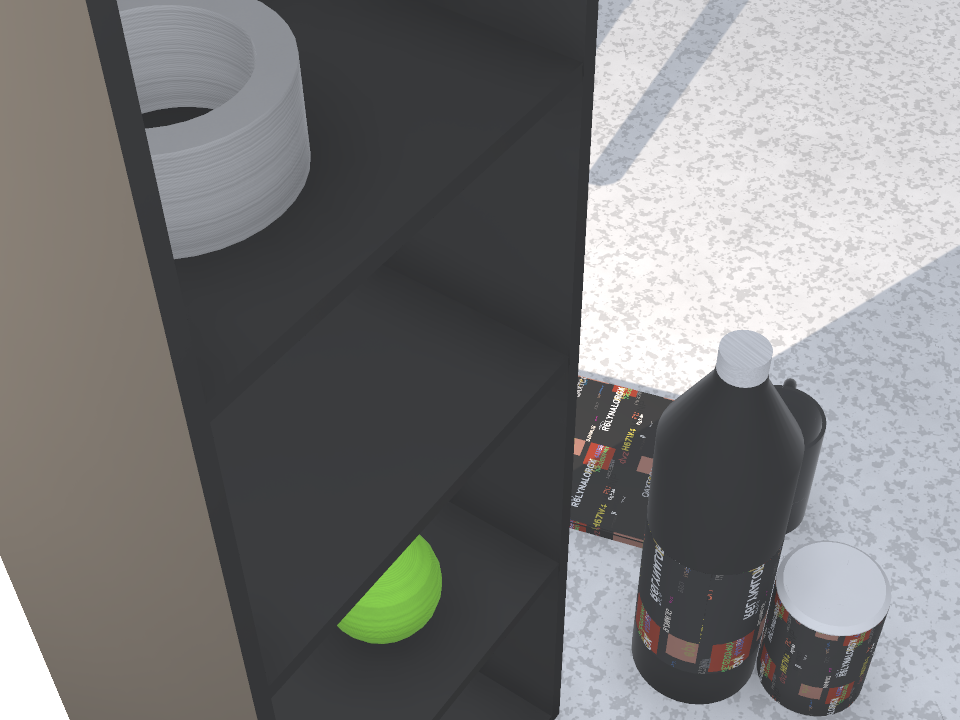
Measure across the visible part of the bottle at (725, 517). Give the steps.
Actual size ≈ 8.5 cm
Endpoints: (648, 501), (785, 531)
Apparent size = √((785 - 648)² + (531 - 501)²) = 140 px
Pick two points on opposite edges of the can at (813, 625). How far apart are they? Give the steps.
Actual size ≈ 7.1 cm
Endpoints: (768, 611), (875, 646)
Apparent size = √((875 - 768)² + (646 - 611)²) = 113 px
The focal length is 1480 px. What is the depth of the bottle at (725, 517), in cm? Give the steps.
Depth = focal length × actual size / apparent size = 1480 × 8.5 / 140 = 89.9 cm
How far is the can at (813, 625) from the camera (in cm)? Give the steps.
Depth = focal length × actual size / apparent size = 1480 × 7.1 / 113 = 93.0 cm
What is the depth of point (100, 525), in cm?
58.9
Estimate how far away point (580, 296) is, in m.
0.723
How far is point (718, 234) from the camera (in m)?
1.353
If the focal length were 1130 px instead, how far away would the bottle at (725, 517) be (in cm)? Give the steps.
Depth = focal length × actual size / apparent size = 1130 × 8.5 / 140 = 68.6 cm
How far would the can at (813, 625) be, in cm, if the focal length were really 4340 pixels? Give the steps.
Depth = focal length × actual size / apparent size = 4340 × 7.1 / 113 = 272.7 cm
